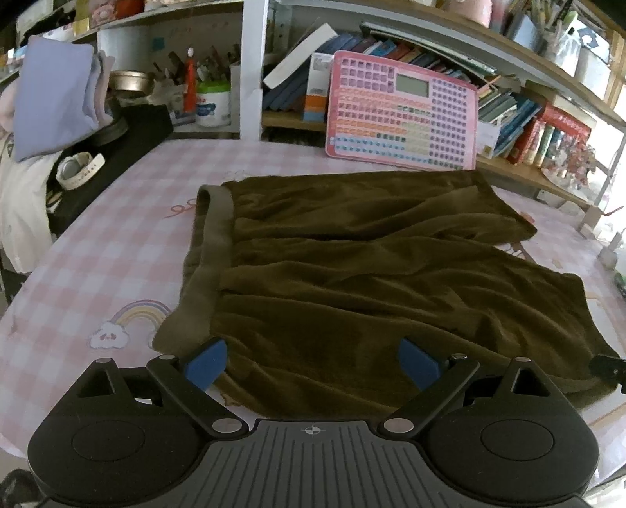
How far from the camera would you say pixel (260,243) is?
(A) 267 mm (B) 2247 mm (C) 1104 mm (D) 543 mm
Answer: (A) 267 mm
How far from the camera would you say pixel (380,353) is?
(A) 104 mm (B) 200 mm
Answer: (B) 200 mm
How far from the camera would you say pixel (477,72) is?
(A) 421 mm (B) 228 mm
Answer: (A) 421 mm
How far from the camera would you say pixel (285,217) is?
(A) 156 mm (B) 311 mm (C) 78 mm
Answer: (B) 311 mm
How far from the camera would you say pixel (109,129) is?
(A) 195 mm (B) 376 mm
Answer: (B) 376 mm
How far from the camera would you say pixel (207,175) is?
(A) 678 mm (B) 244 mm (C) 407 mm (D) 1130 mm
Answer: (C) 407 mm
